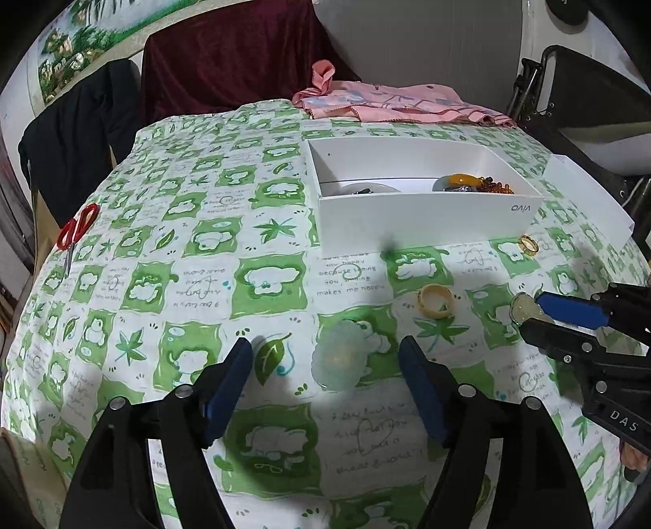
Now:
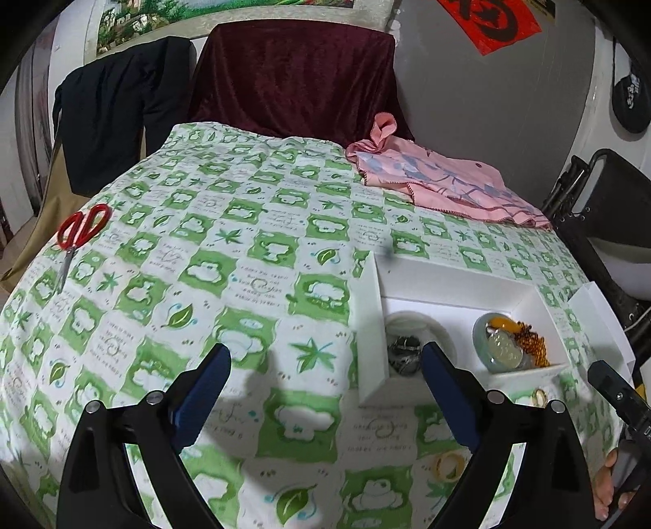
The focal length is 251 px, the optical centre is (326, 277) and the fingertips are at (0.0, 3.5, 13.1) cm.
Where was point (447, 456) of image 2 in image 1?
[428, 288]
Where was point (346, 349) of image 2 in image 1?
[304, 220]
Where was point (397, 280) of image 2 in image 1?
[340, 160]
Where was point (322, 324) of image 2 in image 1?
[281, 208]
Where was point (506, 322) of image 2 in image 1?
[464, 177]
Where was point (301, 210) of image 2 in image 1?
[257, 148]
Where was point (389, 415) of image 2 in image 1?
[354, 260]
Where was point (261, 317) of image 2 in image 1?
[229, 218]
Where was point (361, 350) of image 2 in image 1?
[317, 216]
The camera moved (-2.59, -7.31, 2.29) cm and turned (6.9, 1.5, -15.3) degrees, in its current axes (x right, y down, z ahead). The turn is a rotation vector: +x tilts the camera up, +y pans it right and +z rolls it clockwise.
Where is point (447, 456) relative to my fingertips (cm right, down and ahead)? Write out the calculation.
In image 1: (428, 288)
Lens distortion: too large to triangulate
Estimated depth ≈ 11.6 cm
Right of the camera ≈ 7.7 cm
Down from the camera ≈ 11.5 cm
Offset = (right, down, depth) - fingertips = (7.7, 11.5, 11.6) - (0.0, 3.5, 13.1) = (7.7, 8.0, -1.5) cm
Between the fingers? no
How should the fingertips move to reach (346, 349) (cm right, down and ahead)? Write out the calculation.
In image 1: (304, 220)
Lens distortion: small
With the camera's turn undone = (304, 220) rotated by (-6.9, -1.5, 15.3) degrees = (310, 246)
Shift in y = 246 - 349 = -103 px
Pixels from centre = 246 - 277 = -31 px
Depth = (focal length × move down - pixels from centre × move ahead) / shift = (251 × (-7.31) - (-31) × 2.29) / (-103) = (-1834.81 - (-70.99)) / (-103) = -1763.82 / (-103) = 17.1 cm
Right of the camera ≈ 1.3 cm
Down from the camera ≈ 5.1 cm
Offset = (right, down, depth) - fingertips = (1.3, 5.1, 17.1) - (0.0, 3.5, 13.1) = (1.3, 1.6, 4.0) cm
Between the fingers? no
